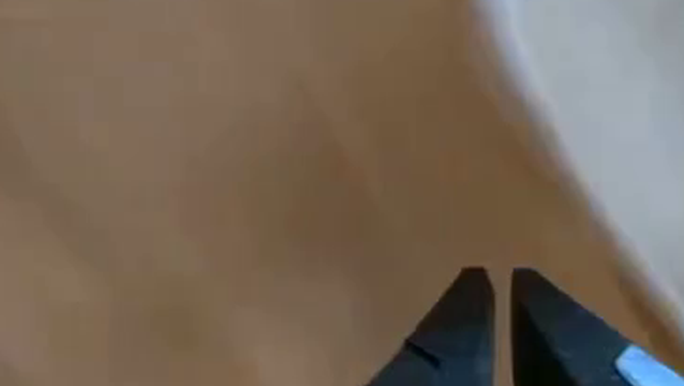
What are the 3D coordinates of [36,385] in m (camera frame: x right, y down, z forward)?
(-0.071, 0.045, 0.158)

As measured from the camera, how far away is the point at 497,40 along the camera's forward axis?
14.0cm

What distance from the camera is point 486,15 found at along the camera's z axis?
0.457 feet

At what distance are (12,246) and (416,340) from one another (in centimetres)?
11.2

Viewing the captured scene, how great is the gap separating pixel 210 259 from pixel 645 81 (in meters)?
0.113

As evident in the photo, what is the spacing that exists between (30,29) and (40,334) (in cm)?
6.9

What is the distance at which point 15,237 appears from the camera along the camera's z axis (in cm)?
15.1

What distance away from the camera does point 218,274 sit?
15.2cm

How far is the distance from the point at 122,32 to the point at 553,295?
0.109 metres

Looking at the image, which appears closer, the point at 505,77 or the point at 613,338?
the point at 613,338

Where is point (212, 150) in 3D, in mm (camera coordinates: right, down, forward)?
(-29, -10, 147)

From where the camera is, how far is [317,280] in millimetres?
152

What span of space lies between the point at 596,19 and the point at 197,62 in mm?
92

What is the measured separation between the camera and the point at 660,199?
141mm

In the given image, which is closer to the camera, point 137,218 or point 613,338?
point 613,338

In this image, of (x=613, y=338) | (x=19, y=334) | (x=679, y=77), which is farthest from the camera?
(x=19, y=334)

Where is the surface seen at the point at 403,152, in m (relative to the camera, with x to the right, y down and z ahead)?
(0.015, -0.010, 0.146)

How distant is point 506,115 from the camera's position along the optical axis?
144 mm

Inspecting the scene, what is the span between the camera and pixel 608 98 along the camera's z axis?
0.138 m

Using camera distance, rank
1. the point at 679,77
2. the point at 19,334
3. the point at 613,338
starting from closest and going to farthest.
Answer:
the point at 613,338, the point at 679,77, the point at 19,334

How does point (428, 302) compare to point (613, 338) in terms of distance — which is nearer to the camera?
point (613, 338)

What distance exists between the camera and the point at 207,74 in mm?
144
